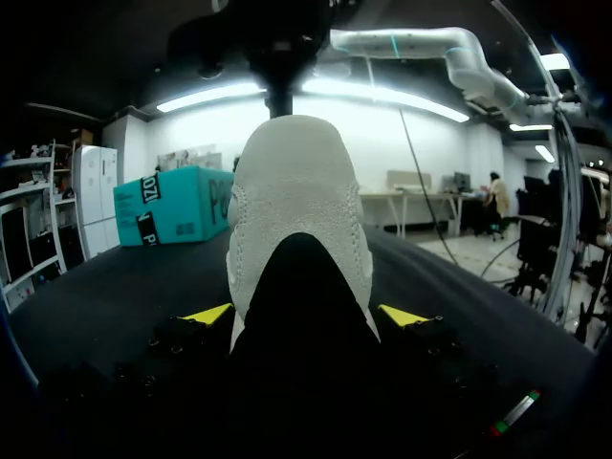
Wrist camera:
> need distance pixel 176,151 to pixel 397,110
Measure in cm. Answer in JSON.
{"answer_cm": 399.5}
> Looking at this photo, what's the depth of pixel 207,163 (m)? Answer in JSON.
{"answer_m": 2.599}
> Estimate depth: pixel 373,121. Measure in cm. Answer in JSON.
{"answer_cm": 297.0}
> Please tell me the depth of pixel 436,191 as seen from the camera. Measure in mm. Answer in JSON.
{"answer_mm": 3293}
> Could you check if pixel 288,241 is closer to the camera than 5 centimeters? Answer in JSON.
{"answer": false}
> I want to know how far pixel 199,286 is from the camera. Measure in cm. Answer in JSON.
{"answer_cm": 19.1}
